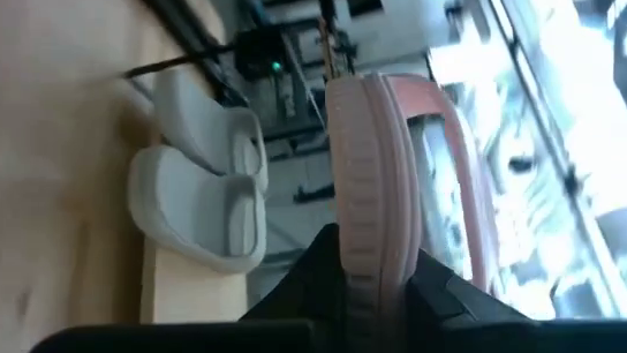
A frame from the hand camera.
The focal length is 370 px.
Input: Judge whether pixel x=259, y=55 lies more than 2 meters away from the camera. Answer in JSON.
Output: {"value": true}
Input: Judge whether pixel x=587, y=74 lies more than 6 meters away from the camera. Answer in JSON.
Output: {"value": false}
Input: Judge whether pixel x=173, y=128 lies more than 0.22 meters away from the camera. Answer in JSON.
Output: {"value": true}
